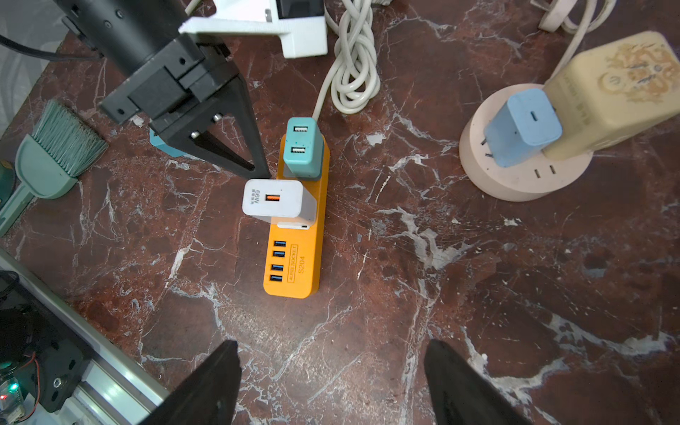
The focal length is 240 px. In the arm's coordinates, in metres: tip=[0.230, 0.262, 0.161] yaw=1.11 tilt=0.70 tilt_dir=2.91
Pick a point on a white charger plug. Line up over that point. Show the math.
White charger plug: pixel (277, 201)
Spot straight below the gripper: (362, 301)
Error right in the picture ≈ -0.060 m
Error up in the picture ≈ 0.078 m
Picture right, in the arm's axes = (cos(yaw), sin(yaw)) = (cos(1.11), sin(1.11)) = (0.445, 0.896)
Picture up, in the arm's axes = (-sin(yaw), cos(yaw)) = (-0.896, 0.445)
Move = error right × picture right + error up × picture up = -0.060 × (0.445, 0.896) + 0.078 × (-0.896, 0.445) = (-0.097, -0.019) m
New position = tip + move = (0.230, 0.262) + (-0.097, -0.019) = (0.133, 0.243) m
Length of the move = √((-0.097)² + (-0.019)²) = 0.099 m
Lined up before the move (within 0.02 m)? 0.099 ≥ 0.02, so no
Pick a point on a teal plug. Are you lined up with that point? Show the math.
Teal plug: pixel (303, 151)
Spot straight below the gripper: (362, 301)
Error right in the picture ≈ -0.042 m
Error up in the picture ≈ 0.120 m
Picture right, in the arm's axes = (cos(yaw), sin(yaw)) = (cos(1.11), sin(1.11)) = (0.445, 0.896)
Picture up, in the arm's axes = (-sin(yaw), cos(yaw)) = (-0.896, 0.445)
Move = error right × picture right + error up × picture up = -0.042 × (0.445, 0.896) + 0.120 × (-0.896, 0.445) = (-0.126, 0.016) m
New position = tip + move = (0.230, 0.262) + (-0.126, 0.016) = (0.104, 0.278) m
Length of the move = √((-0.126)² + 0.016²) = 0.127 m
Lined up (within 0.02 m)? 0.127 ≥ 0.02, so no
